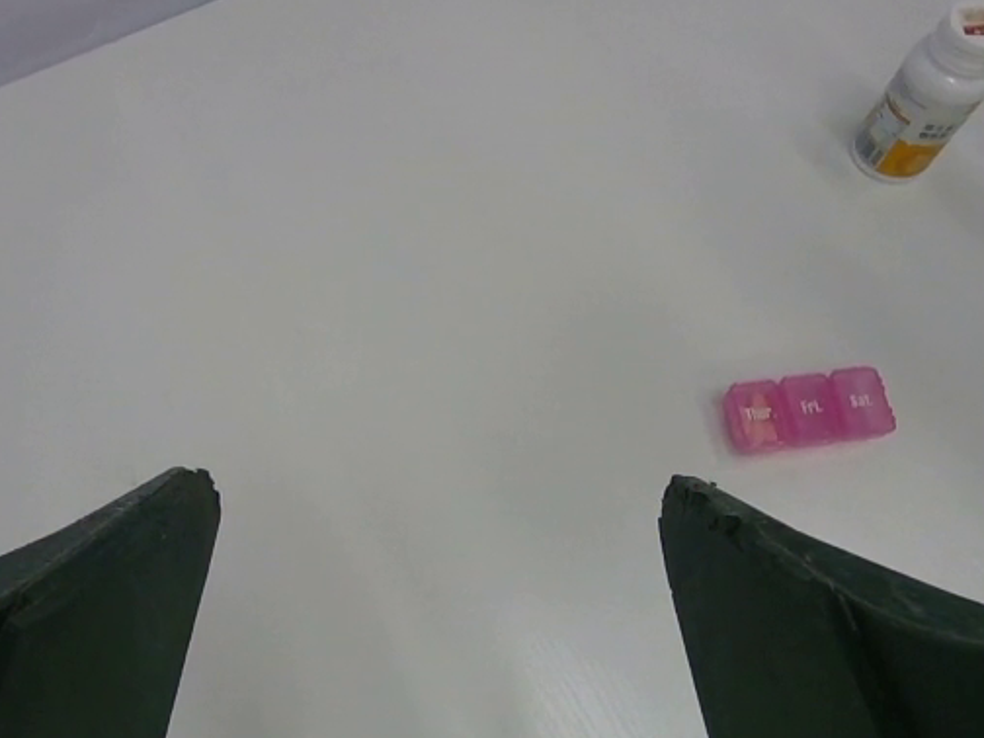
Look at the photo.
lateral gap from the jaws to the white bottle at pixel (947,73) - Right by 28.2 centimeters
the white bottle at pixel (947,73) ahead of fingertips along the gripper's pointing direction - 32.4 centimeters
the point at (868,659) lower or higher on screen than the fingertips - Lower
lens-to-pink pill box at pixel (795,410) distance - 41.5 centimeters
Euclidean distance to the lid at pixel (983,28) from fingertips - 44.1 centimeters
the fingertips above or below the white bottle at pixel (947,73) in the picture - Below
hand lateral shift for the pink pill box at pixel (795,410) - Right by 19.1 centimeters
